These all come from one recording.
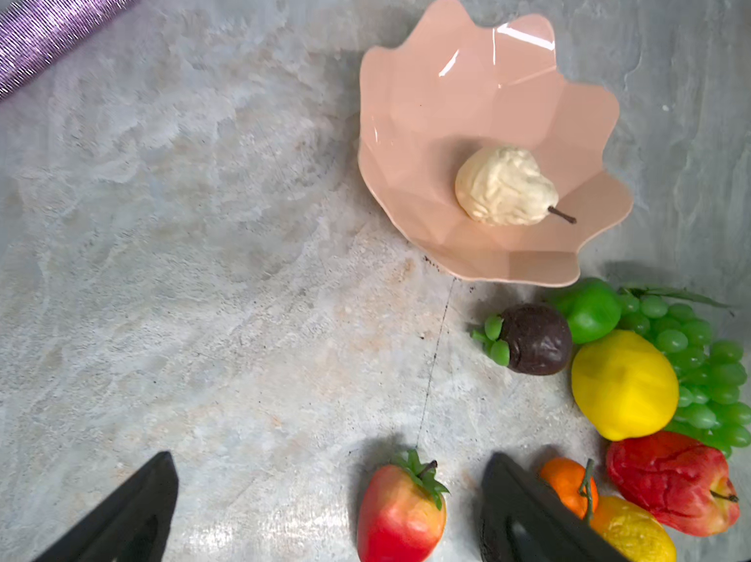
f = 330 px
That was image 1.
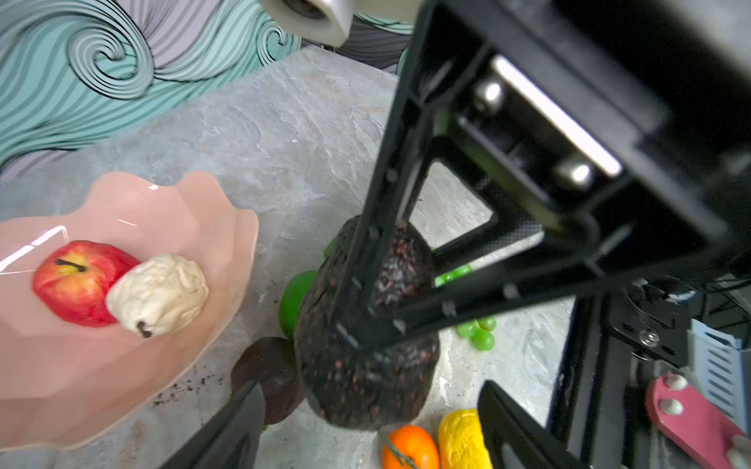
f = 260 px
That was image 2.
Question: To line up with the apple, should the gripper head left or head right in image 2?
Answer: left

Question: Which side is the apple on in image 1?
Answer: right

